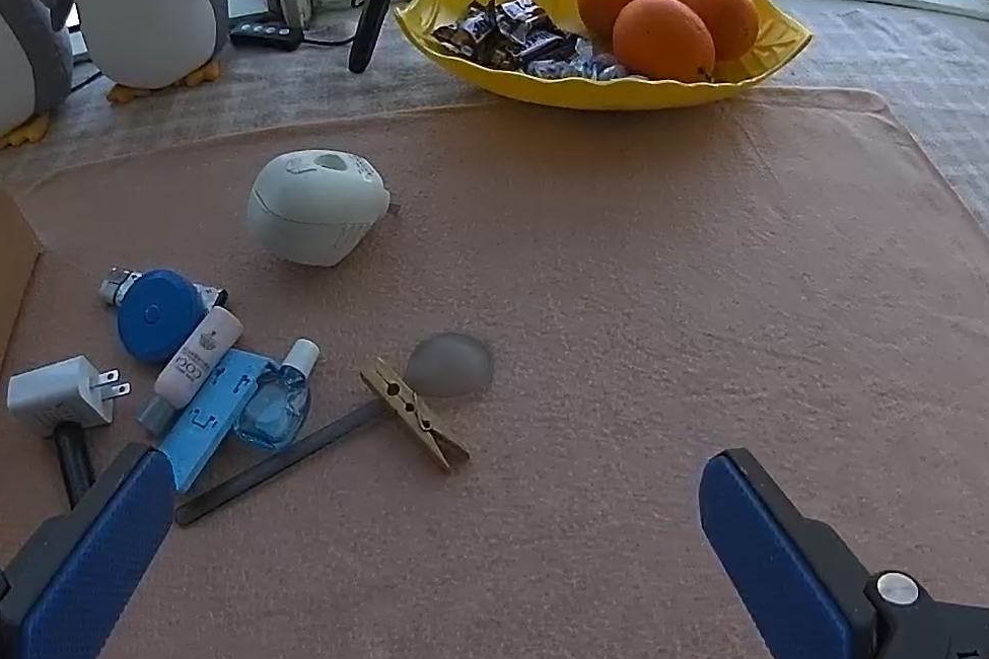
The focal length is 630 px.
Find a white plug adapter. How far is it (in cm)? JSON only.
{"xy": [68, 390], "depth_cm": 25.3}
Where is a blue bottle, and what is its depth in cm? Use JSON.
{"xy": [277, 409], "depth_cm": 26.4}
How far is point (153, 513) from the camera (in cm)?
9.9
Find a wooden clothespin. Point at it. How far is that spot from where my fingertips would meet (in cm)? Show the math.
Where the fingertips would meet: pixel (439, 440), depth ≈ 12.9 cm
Wooden clothespin: pixel (383, 381), depth ≈ 26.8 cm
Ahead = object depth - fingertip depth = 26.8 - 12.9 = 13.9 cm
Right of the fingertips ≈ -2.3 cm
Down from the fingertips ≈ 1.3 cm
Straight-line distance = √(ahead² + right² + down²) = √(13.9² + (-2.3)² + 1.3²) = 14.1 cm
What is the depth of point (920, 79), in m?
0.432
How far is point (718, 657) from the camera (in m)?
0.191
